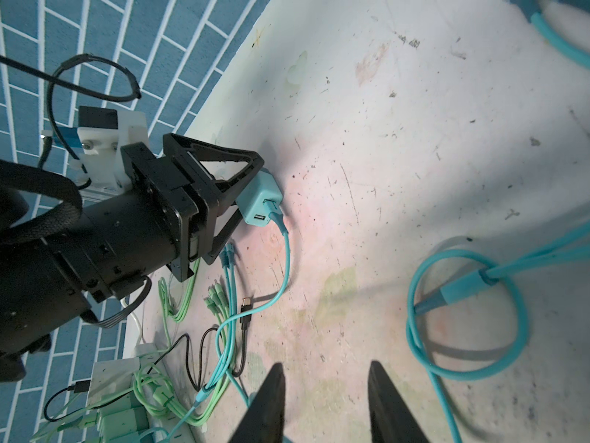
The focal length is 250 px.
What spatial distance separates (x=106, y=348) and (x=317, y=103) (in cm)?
82.3

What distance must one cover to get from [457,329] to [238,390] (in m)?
0.222

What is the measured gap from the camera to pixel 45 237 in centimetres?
16.0

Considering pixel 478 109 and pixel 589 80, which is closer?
pixel 589 80

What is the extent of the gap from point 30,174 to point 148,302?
1.633ft

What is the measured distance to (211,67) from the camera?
1.560ft

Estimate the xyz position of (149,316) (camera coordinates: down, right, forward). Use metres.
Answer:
(0.185, -0.296, 0.547)

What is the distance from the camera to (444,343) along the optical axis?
11.8 cm

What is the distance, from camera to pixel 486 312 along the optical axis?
0.348 ft

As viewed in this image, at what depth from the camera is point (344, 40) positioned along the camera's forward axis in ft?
0.717

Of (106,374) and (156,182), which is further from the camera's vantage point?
(106,374)

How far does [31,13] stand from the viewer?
40.0 centimetres

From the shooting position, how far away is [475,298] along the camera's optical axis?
0.110 metres

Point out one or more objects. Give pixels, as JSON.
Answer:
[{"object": "teal cable", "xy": [288, 261]}]

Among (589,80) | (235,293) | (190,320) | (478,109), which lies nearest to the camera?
(589,80)

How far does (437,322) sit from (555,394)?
48 mm

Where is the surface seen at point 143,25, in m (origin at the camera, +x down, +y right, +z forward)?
(-0.273, -0.222, 0.412)

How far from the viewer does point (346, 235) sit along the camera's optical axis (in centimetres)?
17.9
